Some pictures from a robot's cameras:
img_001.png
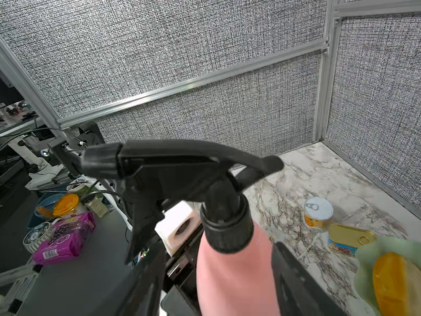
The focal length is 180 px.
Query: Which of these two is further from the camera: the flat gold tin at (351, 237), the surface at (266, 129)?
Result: the surface at (266, 129)
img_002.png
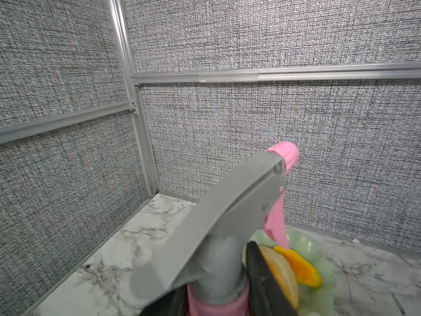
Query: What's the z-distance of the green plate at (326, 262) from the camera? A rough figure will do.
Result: 435 mm
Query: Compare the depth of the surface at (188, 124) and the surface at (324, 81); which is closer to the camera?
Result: the surface at (324, 81)
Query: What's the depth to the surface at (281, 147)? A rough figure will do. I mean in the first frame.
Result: 867 mm
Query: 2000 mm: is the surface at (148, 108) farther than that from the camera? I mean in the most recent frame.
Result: no
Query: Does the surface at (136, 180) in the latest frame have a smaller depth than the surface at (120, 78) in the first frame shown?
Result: no
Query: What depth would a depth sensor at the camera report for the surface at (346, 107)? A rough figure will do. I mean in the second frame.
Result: 426 mm
